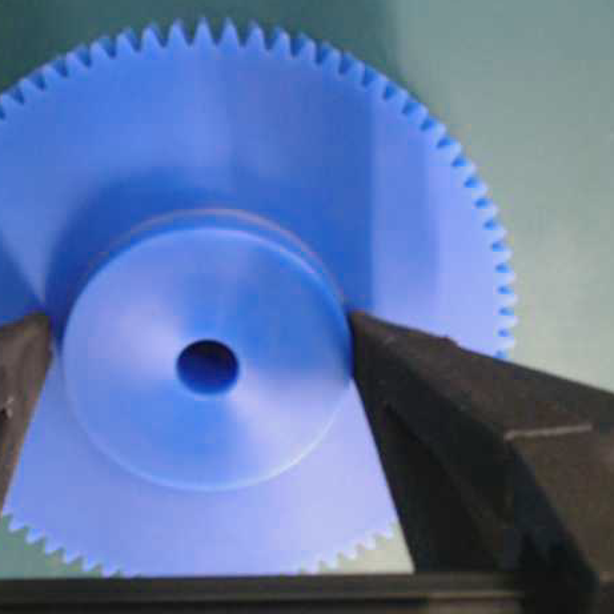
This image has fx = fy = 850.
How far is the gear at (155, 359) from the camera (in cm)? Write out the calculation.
Actual size ≈ 12.4 cm
Opposite edges: (40, 537), (352, 58)
Apparent size = sqrt((352 - 40)^2 + (537 - 58)^2) = 572 px
Depth = focal length * actual size / apparent size = 850 * 12.4 / 572 = 18.4 cm
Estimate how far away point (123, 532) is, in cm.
19.3
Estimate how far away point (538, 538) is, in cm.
8.8
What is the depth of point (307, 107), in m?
0.16
